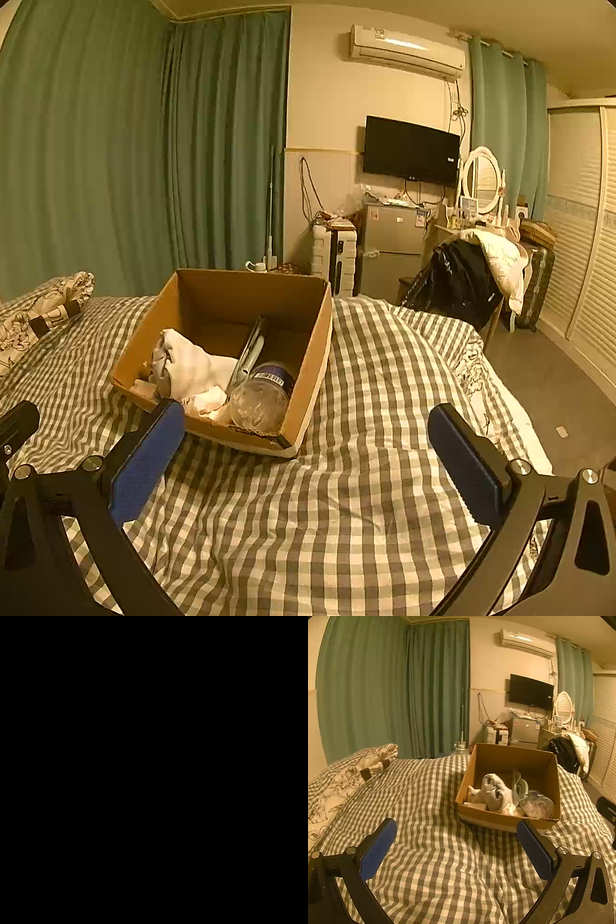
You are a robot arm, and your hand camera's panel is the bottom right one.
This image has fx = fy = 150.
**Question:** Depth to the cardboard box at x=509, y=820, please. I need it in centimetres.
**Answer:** It's about 25.9 cm away.

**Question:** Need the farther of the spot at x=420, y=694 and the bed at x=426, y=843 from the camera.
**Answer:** The spot at x=420, y=694 is deeper.

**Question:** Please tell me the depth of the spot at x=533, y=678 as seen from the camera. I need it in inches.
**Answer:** It's roughly 67.4 in from the lens.

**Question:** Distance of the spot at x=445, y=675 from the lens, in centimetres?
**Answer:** Around 183.2 cm.

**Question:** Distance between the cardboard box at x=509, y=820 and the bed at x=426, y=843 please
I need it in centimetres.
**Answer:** Roughly 17.2 cm in a straight line.

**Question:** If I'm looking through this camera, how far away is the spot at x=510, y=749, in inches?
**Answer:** That's 14.5 in.

